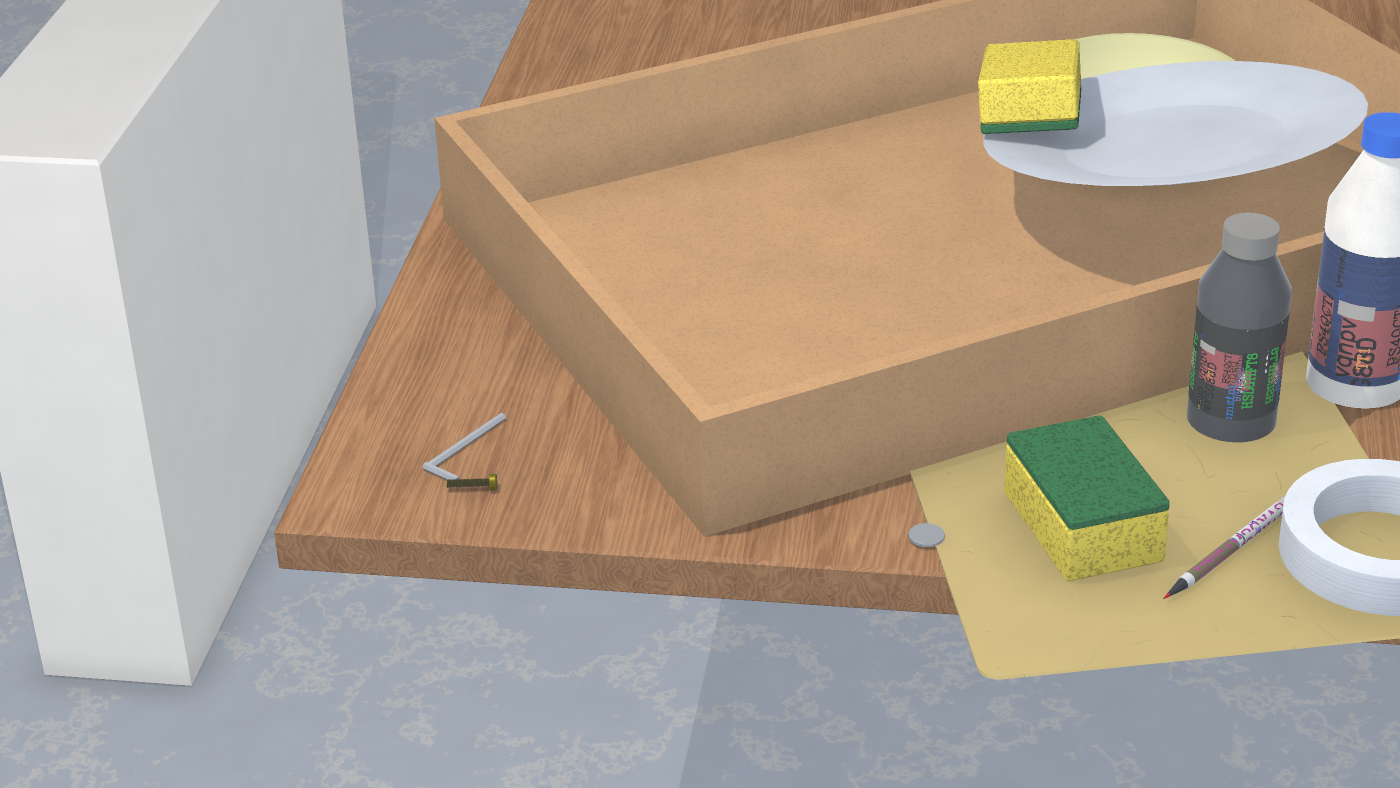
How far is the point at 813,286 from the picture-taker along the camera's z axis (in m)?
1.58

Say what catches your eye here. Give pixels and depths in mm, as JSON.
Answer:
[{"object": "sponge", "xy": [1030, 87], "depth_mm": 1590}]

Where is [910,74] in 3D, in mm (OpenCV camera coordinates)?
(148, -224, 1766)

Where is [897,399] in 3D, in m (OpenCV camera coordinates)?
(0.108, 0.003, 1.377)

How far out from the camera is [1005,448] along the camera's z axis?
1.42 meters

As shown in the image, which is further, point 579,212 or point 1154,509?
point 579,212

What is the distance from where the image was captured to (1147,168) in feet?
5.11

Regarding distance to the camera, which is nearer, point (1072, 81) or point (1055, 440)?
point (1055, 440)

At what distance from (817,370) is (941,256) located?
0.16 meters

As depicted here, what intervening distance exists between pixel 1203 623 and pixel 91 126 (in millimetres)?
1479

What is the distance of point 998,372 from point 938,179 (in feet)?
1.05

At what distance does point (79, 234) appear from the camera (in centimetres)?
242.4

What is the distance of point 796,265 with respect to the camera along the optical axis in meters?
1.60

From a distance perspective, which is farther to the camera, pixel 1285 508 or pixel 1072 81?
pixel 1072 81

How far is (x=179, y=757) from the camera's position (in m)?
2.63

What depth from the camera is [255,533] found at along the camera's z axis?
291.7 cm

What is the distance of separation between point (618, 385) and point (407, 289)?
22.4cm

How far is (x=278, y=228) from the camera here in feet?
9.64
